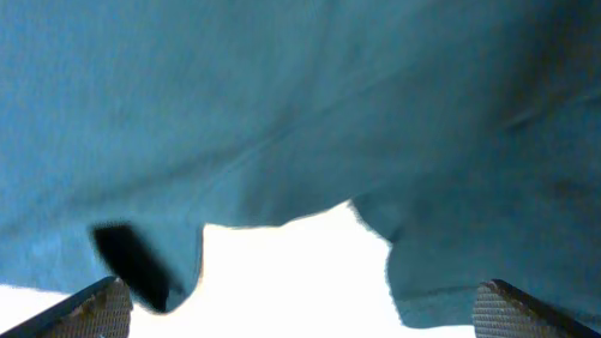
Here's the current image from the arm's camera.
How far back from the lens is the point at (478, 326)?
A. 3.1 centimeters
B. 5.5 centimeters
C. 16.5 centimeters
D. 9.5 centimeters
D

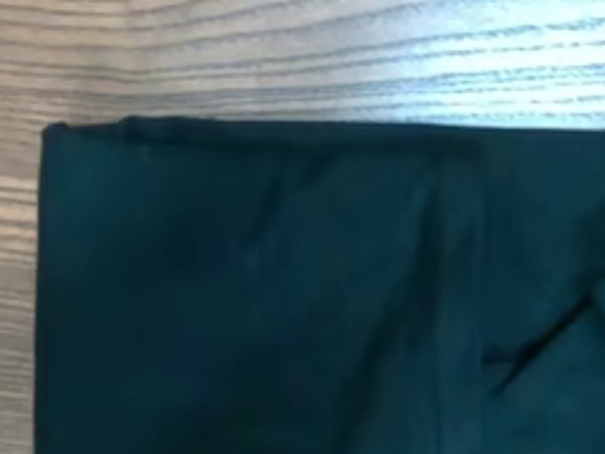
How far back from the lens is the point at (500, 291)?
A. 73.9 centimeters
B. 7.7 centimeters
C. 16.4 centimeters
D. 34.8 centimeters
D

